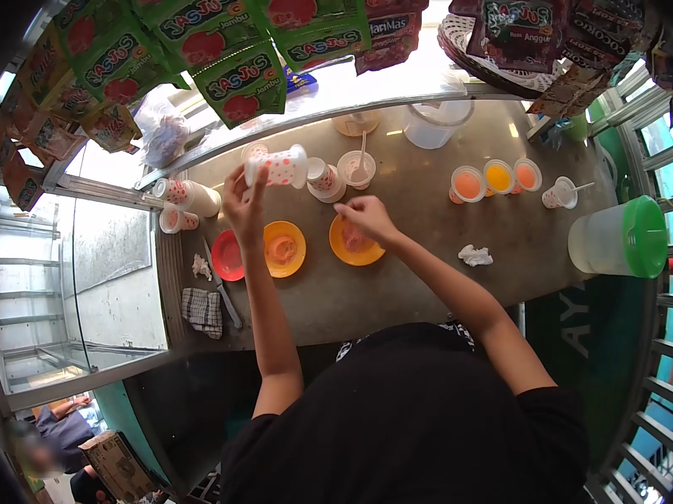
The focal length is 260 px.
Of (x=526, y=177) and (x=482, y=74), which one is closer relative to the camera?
(x=482, y=74)

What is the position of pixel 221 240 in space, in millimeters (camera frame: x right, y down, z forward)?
(-282, -29, 593)

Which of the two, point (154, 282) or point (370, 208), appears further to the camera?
point (154, 282)

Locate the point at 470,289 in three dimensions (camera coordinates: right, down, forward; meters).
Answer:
(0.199, 0.054, 0.346)

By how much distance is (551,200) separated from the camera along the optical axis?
434mm

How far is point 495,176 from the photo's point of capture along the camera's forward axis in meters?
0.43

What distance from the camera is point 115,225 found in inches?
23.49

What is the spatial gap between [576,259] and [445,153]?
1.367 feet

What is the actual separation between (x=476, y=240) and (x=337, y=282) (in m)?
0.32

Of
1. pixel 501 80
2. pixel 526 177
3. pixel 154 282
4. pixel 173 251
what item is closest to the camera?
pixel 501 80

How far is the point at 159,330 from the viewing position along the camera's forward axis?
0.51 meters

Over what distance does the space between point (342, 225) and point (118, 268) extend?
0.68m

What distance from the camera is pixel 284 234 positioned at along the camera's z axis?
22.56 inches

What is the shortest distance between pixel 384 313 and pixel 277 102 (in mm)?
446

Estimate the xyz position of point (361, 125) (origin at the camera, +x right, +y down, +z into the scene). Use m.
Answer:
(0.054, -0.284, 0.531)

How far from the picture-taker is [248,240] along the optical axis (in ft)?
1.16

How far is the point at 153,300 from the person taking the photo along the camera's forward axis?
20.63 inches

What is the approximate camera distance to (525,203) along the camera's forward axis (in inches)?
19.07

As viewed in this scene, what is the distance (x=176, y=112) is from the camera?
0.43 metres

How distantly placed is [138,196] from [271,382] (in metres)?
0.49

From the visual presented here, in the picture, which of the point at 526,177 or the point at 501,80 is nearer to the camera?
the point at 501,80

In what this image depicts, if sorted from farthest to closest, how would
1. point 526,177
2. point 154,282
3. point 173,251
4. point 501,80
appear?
1. point 173,251
2. point 154,282
3. point 526,177
4. point 501,80

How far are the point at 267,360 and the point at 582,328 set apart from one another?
1.19 m
